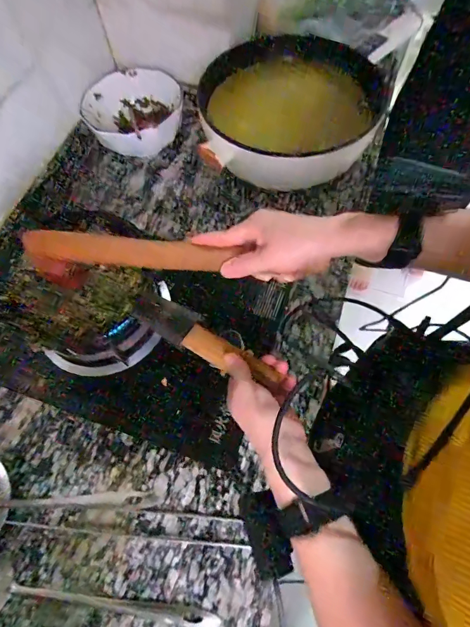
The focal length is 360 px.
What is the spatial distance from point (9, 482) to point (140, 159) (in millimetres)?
606

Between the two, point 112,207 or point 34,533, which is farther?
point 112,207

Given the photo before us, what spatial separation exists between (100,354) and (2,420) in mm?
170

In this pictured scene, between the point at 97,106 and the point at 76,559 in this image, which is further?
the point at 97,106

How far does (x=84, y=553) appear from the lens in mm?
464

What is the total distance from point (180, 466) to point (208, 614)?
6.56 inches

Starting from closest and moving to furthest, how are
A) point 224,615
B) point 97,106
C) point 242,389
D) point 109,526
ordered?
point 242,389, point 224,615, point 109,526, point 97,106

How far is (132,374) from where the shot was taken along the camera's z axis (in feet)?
1.769

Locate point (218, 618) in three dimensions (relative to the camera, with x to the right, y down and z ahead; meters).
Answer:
(-0.019, 0.357, 0.424)

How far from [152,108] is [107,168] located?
19.6 cm

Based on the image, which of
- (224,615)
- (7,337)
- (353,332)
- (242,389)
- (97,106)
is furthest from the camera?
(97,106)

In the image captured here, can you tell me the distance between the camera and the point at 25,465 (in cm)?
50.6

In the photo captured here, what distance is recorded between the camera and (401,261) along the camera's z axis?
35.2 centimetres

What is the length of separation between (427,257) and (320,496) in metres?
0.241

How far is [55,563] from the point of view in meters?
0.460

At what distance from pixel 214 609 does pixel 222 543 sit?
6.8 centimetres

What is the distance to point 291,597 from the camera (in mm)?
429

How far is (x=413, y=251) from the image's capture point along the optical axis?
0.343 m

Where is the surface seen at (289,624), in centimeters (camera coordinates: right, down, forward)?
(6.3, 36.2, 42.0)

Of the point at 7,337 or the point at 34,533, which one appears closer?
the point at 34,533

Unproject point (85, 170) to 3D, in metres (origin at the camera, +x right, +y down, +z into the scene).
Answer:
(-0.280, -0.269, 0.678)

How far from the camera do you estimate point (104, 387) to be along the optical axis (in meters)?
0.537

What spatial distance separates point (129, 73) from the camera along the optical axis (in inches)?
29.23
